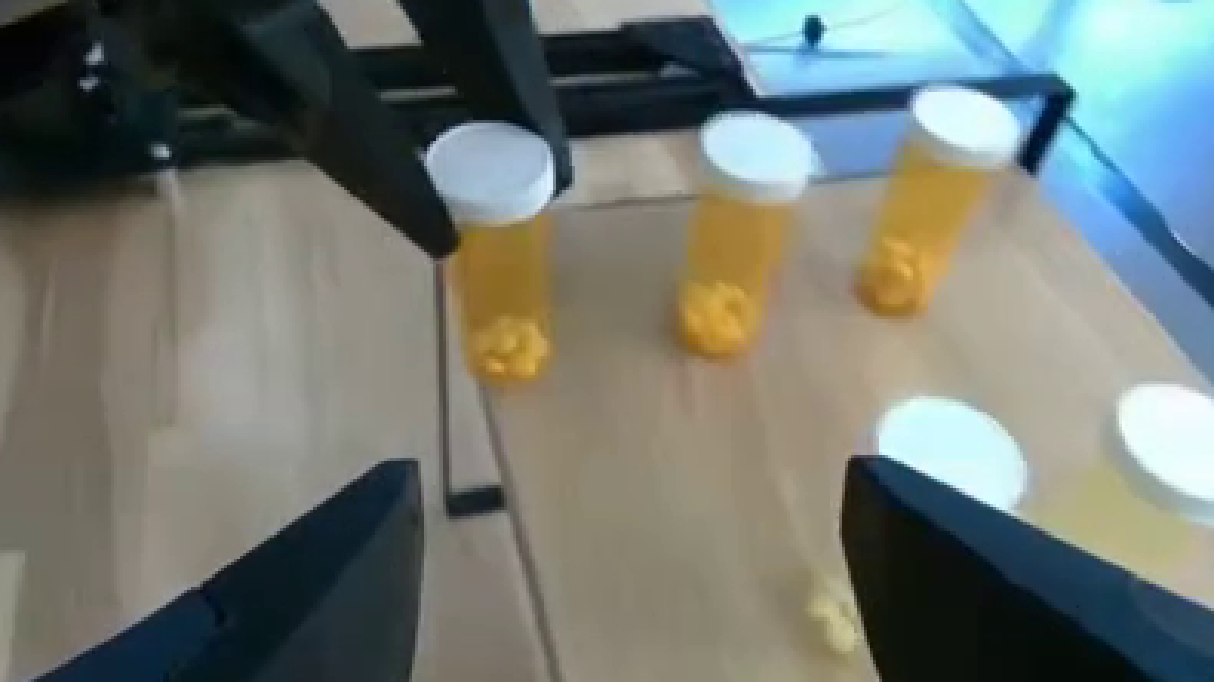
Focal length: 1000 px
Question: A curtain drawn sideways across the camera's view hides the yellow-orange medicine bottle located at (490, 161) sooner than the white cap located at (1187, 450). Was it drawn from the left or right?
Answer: left

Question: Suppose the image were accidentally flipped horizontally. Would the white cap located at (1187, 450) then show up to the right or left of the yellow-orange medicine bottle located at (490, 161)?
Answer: left

